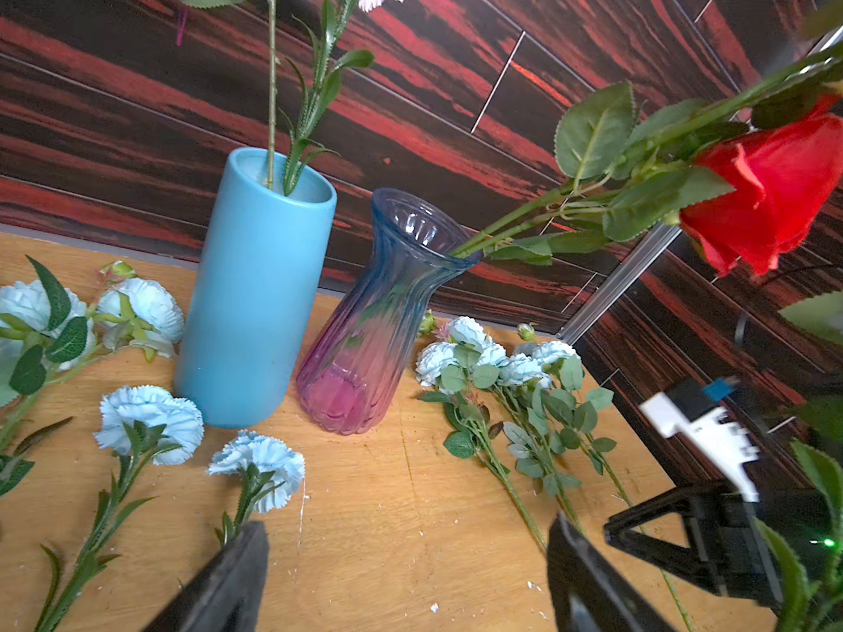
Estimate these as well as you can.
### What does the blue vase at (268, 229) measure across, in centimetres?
Something like 8.3 centimeters.

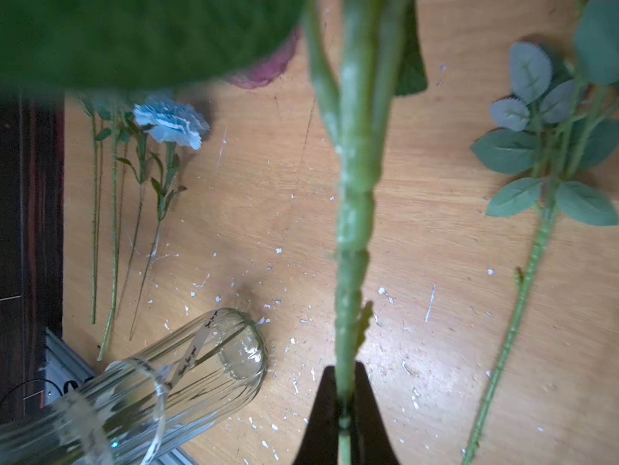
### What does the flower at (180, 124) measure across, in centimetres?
Something like 4.3 centimeters.

